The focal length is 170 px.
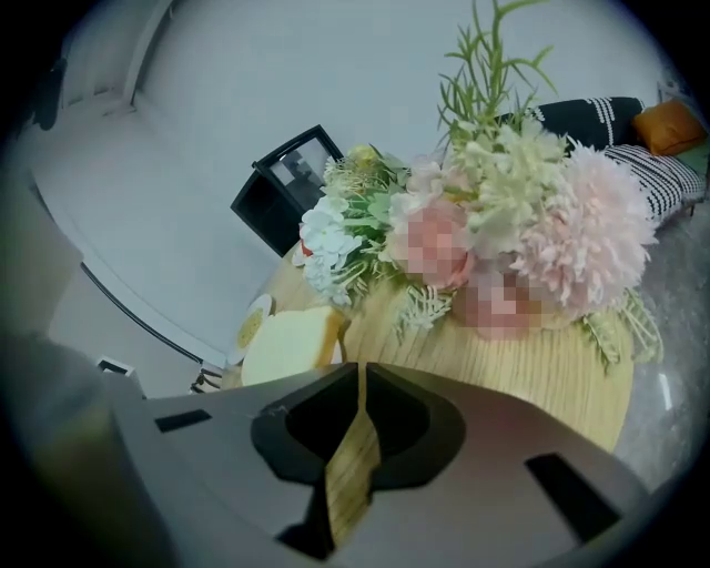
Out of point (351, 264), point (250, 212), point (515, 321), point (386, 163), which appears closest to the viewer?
point (515, 321)

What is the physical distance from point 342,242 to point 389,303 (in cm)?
6.7

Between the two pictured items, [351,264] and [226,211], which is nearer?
[351,264]

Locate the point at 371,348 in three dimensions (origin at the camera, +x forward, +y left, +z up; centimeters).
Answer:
(13.1, -0.9, -5.6)

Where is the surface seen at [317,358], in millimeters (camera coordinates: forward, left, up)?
(119, 32, -60)

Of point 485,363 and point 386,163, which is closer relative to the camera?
point 485,363

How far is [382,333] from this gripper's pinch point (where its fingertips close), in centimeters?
3.9

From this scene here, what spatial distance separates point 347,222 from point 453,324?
11.5 centimetres

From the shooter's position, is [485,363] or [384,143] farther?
[384,143]

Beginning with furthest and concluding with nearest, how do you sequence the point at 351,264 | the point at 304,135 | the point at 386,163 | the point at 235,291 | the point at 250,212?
the point at 235,291 > the point at 250,212 > the point at 304,135 > the point at 386,163 > the point at 351,264

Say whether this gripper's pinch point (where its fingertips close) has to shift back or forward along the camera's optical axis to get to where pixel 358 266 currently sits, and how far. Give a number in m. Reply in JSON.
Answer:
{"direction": "forward", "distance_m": 0.030}

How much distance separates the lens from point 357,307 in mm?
165

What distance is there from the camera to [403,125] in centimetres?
65.8

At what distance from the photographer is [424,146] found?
72.2cm

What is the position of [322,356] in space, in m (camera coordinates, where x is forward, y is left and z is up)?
(0.120, 0.029, -0.058)

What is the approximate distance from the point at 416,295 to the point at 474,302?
37mm

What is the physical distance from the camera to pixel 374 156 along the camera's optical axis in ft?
0.761

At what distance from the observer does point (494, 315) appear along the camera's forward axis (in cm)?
6.9

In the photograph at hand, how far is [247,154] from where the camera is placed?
811 mm

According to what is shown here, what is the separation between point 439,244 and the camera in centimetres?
6.3

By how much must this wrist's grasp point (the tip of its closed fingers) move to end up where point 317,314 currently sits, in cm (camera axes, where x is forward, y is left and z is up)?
(3.4, 2.9, 2.4)

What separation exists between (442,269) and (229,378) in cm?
37.4

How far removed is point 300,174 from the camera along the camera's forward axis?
0.723 metres

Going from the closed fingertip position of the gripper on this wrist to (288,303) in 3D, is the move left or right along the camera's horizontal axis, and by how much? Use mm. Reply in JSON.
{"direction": "left", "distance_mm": 112}

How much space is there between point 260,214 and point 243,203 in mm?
111

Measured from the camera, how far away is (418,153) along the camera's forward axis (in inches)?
29.65

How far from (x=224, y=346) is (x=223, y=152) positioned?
1.291m
